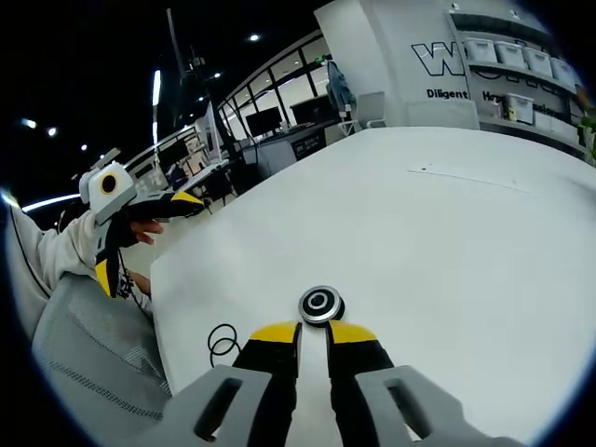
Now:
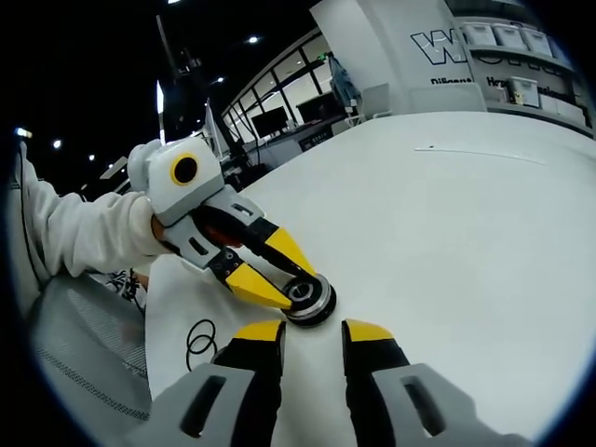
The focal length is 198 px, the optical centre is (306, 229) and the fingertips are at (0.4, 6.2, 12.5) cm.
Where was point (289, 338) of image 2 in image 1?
[305, 339]
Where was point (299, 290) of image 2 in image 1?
[315, 299]
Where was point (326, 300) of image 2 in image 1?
[337, 309]
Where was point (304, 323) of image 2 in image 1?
[319, 326]
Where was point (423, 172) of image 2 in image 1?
[414, 196]
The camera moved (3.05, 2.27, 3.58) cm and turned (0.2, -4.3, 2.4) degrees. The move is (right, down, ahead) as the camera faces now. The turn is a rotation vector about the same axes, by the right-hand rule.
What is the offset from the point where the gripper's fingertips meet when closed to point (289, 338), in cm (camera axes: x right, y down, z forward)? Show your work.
In image 1: (305, 339)
Lens distortion: too large to triangulate
Depth: about 13.3 cm
Right of the camera: about -1.3 cm
Down from the camera: about 8.2 cm
Offset = (right, down, depth) - fingertips = (-1.3, 8.2, 13.3) - (0.4, 6.2, 12.5) = (-1.7, 2.0, 0.8) cm
Between the fingers? no
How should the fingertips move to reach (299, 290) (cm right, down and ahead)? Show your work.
In image 1: (315, 299)
Lens distortion: small
With the camera's turn undone = (315, 299) rotated by (-0.2, 4.3, -2.4) degrees = (333, 300)
Disparity in x = 333 - 299 = 34 px
Pixels from centre = 333 - 306 = 27 px
Depth = (focal length * move right - pixels from centre * move ahead) / disparity = (198 * 3.05 - 27 * 3.58) / 34 = (603.9 - 96.66) / 34 = 507.24 / 34 = 14.9 cm
Right of the camera = (x - centre x) * depth / focal length = (299 - 306) * 14.9 / 198 = -0.5 cm
Down from the camera = (y - centre y) * depth / focal length = (290 - 229) * 14.9 / 198 = 4.6 cm
Offset = (right, down, depth) - fingertips = (-0.5, 4.6, 14.9) - (0.4, 6.2, 12.5) = (-0.9, -1.6, 2.4) cm
Between the fingers? no
